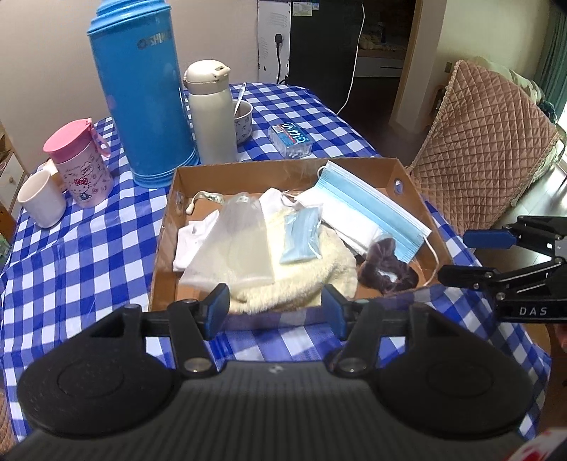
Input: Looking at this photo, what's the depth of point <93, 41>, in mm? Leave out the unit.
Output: 221
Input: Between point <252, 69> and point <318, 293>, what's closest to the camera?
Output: point <318, 293>
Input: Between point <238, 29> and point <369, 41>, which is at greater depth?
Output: point <369, 41>
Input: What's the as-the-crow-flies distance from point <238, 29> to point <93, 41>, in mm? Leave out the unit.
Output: 863
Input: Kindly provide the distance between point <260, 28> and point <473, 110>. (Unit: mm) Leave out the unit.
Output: 863
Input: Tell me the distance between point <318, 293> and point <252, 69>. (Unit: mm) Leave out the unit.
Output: 1106
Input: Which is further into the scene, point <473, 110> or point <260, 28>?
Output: point <260, 28>
